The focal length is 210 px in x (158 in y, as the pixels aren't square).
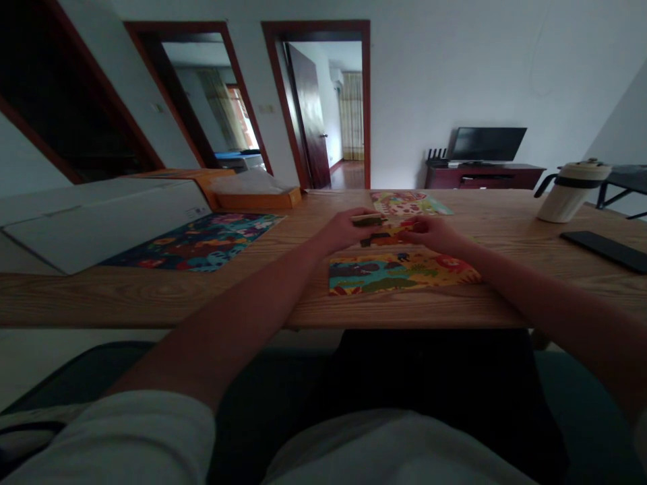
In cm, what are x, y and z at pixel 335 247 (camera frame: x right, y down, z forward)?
(2.0, 1.1, 33.8)

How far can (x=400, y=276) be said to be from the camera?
0.348 meters

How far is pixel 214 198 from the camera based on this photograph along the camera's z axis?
73.7 cm

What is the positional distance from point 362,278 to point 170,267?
13.93 inches

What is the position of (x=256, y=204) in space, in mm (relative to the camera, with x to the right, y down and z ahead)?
(-201, -157, 727)

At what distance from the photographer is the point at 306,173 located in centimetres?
294.8

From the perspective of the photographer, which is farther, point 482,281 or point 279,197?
point 279,197

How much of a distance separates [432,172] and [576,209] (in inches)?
93.30

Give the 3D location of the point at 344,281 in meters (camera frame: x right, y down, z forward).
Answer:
(0.036, 0.086, 0.360)

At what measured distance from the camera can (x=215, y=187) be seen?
0.700 meters

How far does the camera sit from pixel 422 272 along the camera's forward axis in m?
0.349

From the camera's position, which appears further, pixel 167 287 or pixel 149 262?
pixel 149 262

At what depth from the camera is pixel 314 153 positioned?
3018 mm

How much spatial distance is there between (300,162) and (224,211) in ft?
7.811

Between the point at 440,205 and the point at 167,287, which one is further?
the point at 440,205

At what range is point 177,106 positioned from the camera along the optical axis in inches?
93.47

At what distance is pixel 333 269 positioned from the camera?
0.389m

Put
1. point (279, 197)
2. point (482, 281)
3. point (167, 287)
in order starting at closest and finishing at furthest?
point (482, 281) < point (167, 287) < point (279, 197)

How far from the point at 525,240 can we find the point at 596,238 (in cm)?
16.5

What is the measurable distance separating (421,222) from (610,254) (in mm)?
400

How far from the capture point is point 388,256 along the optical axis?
0.402m

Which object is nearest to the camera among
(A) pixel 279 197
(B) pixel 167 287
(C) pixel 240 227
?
(B) pixel 167 287

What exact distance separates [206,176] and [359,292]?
2.155ft
